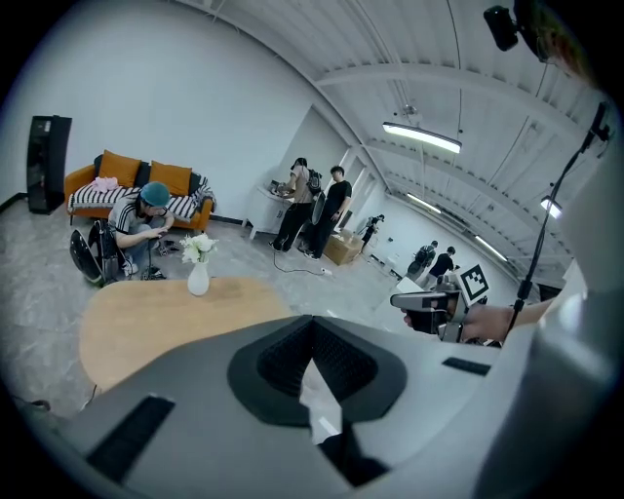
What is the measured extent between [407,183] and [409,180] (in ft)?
0.428

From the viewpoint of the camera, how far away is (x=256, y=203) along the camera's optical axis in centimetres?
221.2

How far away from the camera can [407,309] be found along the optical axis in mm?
242

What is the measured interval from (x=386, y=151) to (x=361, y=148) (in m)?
0.781

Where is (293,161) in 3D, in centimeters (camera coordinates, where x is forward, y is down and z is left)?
(250.5, -160.0, 31.6)

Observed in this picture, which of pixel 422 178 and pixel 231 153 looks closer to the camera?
pixel 231 153

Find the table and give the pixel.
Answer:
(146, 322)

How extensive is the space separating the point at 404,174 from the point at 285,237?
4071mm

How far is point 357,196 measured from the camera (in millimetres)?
4616

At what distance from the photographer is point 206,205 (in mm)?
1388

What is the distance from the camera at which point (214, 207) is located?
152.9cm

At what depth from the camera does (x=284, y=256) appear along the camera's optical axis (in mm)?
2309

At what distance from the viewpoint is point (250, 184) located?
219.6cm

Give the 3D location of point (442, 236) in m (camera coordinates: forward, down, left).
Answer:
(4.135, -0.376, -4.571)

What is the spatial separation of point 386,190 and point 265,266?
552.7 centimetres

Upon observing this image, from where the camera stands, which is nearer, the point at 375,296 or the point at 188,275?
the point at 188,275

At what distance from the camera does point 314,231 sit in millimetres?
2812

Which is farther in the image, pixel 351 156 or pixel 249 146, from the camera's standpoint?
pixel 351 156

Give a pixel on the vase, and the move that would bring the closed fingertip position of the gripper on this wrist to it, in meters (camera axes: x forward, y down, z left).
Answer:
(199, 277), offset (0.452, 0.082, 0.508)
